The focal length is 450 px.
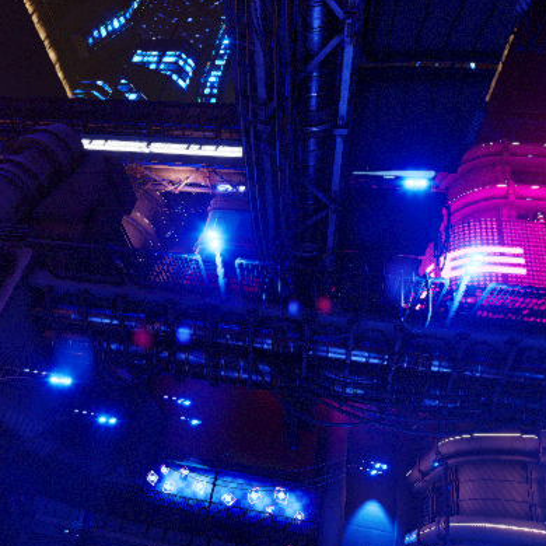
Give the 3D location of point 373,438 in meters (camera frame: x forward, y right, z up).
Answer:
(37.87, 8.51, -14.43)

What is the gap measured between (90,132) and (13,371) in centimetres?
4416

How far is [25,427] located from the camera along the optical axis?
58.0ft

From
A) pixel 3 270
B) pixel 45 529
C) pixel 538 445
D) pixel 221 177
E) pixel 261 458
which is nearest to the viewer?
pixel 3 270

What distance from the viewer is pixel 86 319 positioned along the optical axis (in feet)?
54.9

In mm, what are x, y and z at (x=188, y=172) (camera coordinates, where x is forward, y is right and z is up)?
(49431, -9369, 10558)

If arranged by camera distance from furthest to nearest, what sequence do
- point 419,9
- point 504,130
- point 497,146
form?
point 504,130 → point 497,146 → point 419,9

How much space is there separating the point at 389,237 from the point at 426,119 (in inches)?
249

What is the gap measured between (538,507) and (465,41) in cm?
2181

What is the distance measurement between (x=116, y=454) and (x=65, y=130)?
19986mm

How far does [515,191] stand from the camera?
34.6 meters

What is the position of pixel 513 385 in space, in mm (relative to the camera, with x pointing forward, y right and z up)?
(15726, 8254, -3988)

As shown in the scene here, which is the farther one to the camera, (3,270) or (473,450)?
(473,450)

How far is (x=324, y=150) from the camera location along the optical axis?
12.7 metres

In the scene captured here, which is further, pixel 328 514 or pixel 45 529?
pixel 328 514

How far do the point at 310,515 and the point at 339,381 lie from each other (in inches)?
703

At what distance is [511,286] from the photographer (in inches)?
511

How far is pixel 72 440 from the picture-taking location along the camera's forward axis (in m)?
22.6

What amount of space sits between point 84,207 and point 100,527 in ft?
62.8

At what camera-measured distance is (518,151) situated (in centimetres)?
3720

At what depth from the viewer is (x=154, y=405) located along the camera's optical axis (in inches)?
1223

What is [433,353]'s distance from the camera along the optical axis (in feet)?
50.7

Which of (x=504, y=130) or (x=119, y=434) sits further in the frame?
(x=504, y=130)
